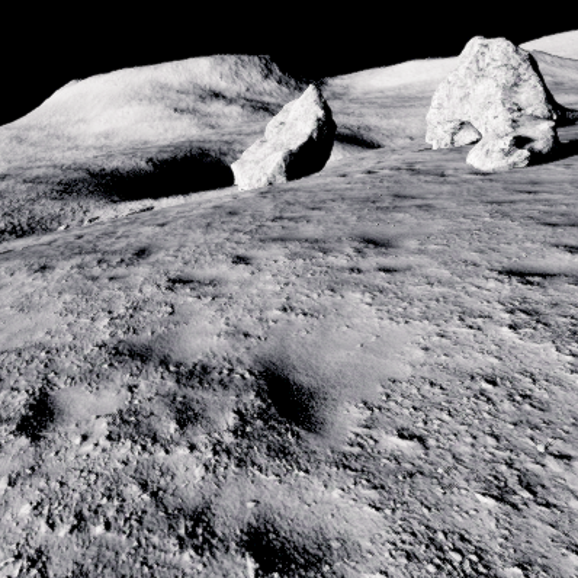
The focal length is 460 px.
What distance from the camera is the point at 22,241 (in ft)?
69.1

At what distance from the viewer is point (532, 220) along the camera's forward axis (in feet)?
23.8

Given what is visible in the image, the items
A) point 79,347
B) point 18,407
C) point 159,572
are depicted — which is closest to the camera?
point 159,572

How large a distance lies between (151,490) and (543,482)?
206cm

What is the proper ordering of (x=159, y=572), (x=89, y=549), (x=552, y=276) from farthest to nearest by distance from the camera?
(x=552, y=276) > (x=89, y=549) > (x=159, y=572)

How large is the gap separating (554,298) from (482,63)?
2956 centimetres

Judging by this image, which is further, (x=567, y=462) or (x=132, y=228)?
(x=132, y=228)

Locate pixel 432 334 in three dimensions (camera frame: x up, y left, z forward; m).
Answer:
(-0.40, -1.17, 4.05)

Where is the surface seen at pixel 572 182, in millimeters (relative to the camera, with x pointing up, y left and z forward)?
(1966, -5353, 9932)

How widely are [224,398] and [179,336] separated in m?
1.41

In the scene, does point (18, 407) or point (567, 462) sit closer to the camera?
point (567, 462)

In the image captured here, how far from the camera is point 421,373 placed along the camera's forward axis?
3485 millimetres

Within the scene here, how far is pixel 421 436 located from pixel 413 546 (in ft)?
2.70

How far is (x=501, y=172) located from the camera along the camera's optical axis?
41.1ft

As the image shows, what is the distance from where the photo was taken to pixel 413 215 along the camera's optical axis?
8.57m

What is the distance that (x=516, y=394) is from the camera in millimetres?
3139

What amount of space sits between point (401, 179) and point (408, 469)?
11.9 m

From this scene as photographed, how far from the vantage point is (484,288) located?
4869 millimetres

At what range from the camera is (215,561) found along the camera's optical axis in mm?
2035

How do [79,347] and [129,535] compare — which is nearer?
[129,535]

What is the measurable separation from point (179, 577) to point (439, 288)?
12.7ft

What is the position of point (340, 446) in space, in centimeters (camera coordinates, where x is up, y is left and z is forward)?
(-96, -30, 277)

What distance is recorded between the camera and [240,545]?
212 centimetres
